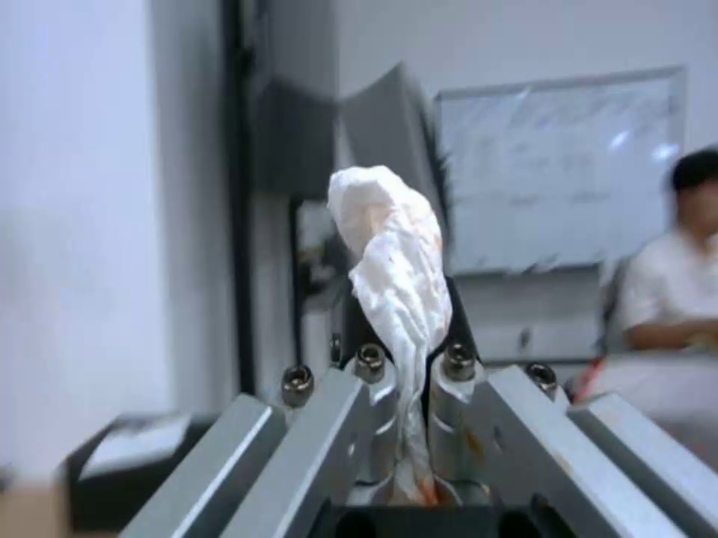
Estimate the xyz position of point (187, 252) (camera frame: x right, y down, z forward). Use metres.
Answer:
(-0.341, -0.034, 0.712)

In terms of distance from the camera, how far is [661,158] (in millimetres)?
2589

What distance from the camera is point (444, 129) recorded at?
8.749 feet

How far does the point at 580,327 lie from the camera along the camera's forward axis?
286.4 cm

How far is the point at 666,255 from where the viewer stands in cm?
165.3

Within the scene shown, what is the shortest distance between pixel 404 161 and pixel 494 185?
152.9 centimetres

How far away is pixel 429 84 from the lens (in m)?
2.66

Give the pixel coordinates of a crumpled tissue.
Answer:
[396,254]

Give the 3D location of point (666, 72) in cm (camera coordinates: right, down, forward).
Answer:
(212.6, -106.9, 252.3)

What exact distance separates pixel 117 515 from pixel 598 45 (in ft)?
10.52

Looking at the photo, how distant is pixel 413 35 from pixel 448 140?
2.051ft

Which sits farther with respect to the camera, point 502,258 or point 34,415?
point 502,258

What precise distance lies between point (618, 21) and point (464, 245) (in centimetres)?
155.6

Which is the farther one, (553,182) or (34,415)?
(553,182)

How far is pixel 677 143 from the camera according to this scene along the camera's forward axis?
2567 millimetres

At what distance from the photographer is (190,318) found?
0.73 m

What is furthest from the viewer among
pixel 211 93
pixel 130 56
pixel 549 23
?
pixel 549 23

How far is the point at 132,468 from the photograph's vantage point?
0.53 meters
